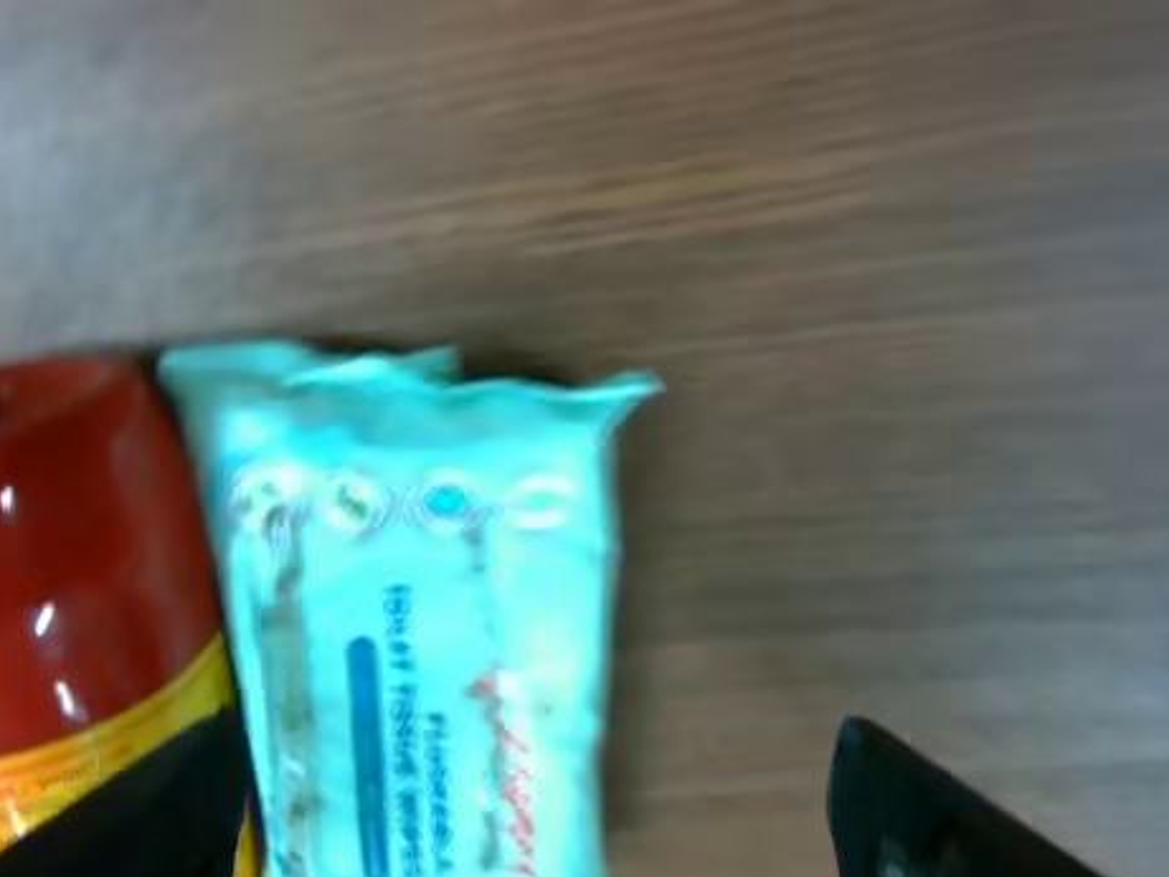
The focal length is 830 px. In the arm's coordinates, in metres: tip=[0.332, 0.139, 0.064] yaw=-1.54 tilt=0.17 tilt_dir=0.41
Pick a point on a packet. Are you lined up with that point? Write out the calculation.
Packet: at (406, 490)
Going straight down, the gripper lands at: (556, 579)
Error right in the image ≈ -0.024 m
Error up in the image ≈ 0.017 m
Image right, in the arm's axes = (cos(yaw), sin(yaw)) = (cos(-1.54), sin(-1.54)) = (0.031, -1.000)
Image up, in the arm's axes = (-sin(yaw), cos(yaw)) = (1.000, 0.031)
Move = error right × image right + error up × image up = -0.024 × (0.031, -1.000) + 0.017 × (1.000, 0.031) = (0.016, 0.025) m
Goal = tip + move = (0.332, 0.139) + (0.016, 0.025) = (0.348, 0.164) m
Length of the move = √(0.016² + 0.025²) = 0.030 m
Lined up (within 0.02 m)? 0.030 ≥ 0.02, so no
